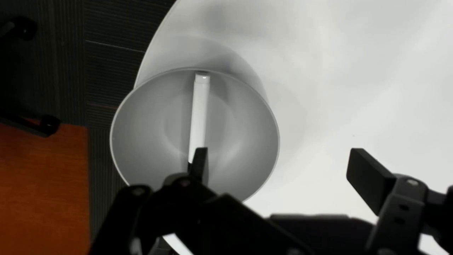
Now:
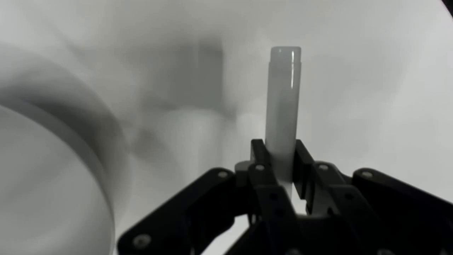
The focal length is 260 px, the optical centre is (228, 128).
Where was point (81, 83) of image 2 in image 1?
[238, 56]
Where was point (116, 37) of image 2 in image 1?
[260, 21]
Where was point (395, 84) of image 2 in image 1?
out of view
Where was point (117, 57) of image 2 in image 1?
[260, 34]
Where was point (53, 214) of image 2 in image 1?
[225, 142]
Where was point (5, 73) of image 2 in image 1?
[196, 56]
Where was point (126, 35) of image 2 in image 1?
[266, 18]
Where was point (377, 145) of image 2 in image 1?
out of view
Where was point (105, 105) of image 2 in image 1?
[252, 68]
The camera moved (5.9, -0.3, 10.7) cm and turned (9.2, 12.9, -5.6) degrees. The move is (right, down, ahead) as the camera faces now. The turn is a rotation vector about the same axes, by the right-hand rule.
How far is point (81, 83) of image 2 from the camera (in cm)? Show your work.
In image 1: (238, 56)
Lens distortion: small
With the camera's turn undone = (238, 56) rotated by (-9.2, -12.9, 5.6) degrees = (184, 97)
Shift in x = 184 - 81 = 103 px
Pixels from centre = 184 - 228 = -44 px
Depth = (focal length * move right - pixels from centre * move ahead) / shift = (260 * 5.9 - (-44) * 10.7) / 103 = (1534 - (-470.8)) / 103 = 2004.8 / 103 = 19.5 cm
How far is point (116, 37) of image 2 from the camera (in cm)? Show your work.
In image 1: (260, 21)
Lens distortion: small
With the camera's turn undone = (260, 21) rotated by (-9.2, -12.9, 5.6) degrees = (209, 68)
Shift in x = 209 - 116 = 93 px
Pixels from centre = 209 - 228 = -19 px
Depth = (focal length * move right - pixels from centre * move ahead) / shift = (260 * 5.9 - (-19) * 10.7) / 93 = (1534 - (-203.3)) / 93 = 1737.3 / 93 = 18.7 cm
